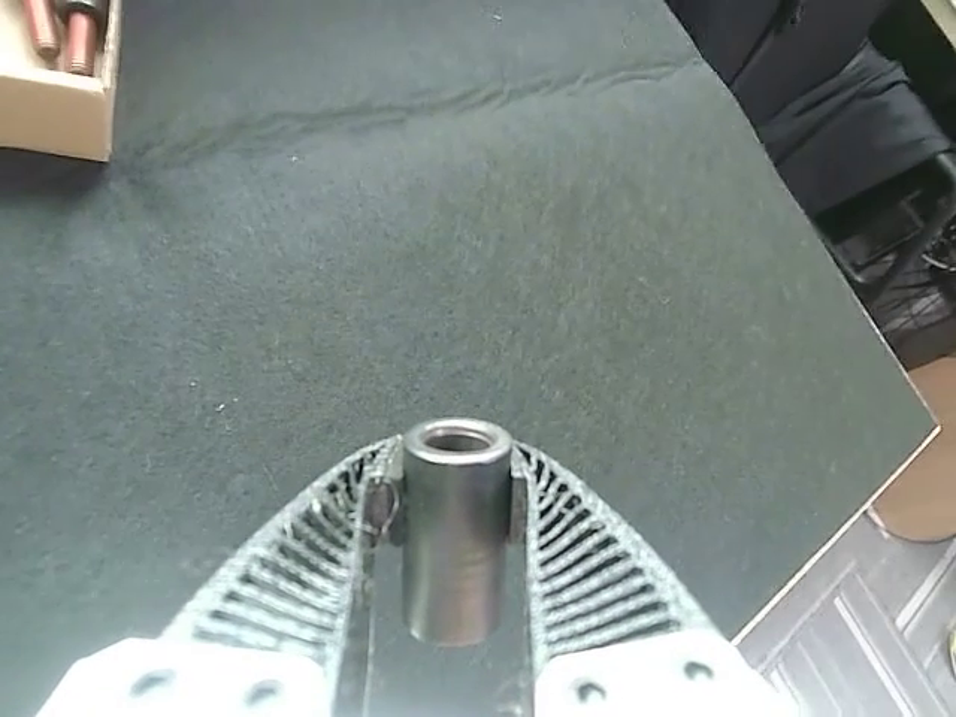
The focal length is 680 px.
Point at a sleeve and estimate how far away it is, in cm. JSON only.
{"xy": [451, 554], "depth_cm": 12.4}
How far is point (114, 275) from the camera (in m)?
0.262
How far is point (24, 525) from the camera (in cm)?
21.9
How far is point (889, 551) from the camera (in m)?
1.284
